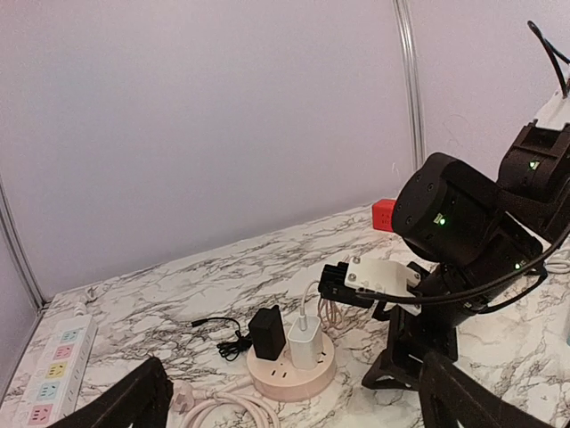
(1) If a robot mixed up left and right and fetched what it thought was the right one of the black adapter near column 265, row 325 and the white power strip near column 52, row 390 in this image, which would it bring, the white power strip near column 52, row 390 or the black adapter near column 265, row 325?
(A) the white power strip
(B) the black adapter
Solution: A
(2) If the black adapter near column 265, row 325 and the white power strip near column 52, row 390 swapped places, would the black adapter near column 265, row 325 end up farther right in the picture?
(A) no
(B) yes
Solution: A
